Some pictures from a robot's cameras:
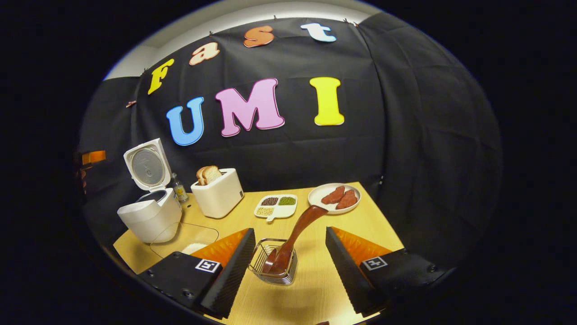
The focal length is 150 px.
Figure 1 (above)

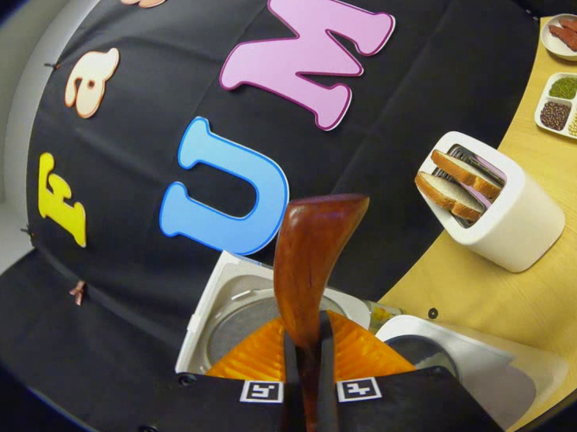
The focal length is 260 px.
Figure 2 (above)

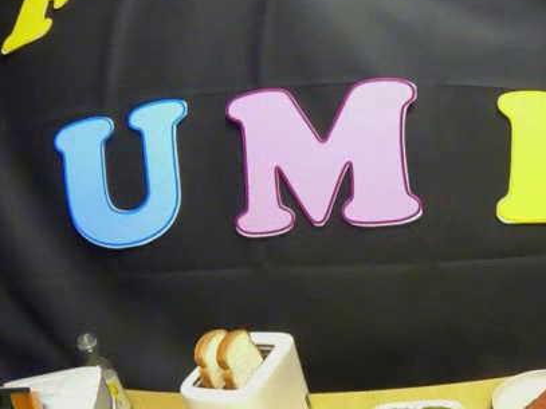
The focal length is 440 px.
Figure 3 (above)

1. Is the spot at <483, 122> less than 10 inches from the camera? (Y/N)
N
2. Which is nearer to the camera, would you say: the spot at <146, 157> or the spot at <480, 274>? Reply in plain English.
It's the spot at <480, 274>.
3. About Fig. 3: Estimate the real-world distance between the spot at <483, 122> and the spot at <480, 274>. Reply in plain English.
roughly 13.5 inches
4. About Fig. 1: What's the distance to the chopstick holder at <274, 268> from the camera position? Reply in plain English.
7.5 inches from the camera.
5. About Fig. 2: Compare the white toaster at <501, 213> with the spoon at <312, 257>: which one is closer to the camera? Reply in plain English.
It looks like the spoon is nearer.
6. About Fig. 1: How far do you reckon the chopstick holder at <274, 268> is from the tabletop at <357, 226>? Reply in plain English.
About 10.7 inches, straight-line.
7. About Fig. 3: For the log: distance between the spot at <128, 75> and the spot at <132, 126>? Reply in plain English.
Straight line: 5.2 inches.
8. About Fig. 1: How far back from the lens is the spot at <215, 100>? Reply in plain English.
It's about 26.2 inches away.
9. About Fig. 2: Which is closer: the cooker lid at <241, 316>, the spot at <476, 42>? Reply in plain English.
That's the cooker lid at <241, 316>.
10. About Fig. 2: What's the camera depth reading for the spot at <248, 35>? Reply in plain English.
The depth is 16.5 inches.
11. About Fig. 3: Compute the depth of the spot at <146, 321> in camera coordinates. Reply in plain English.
Its depth is about 36.4 inches.
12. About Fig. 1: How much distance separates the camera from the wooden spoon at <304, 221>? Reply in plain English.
8.9 inches, roughly.
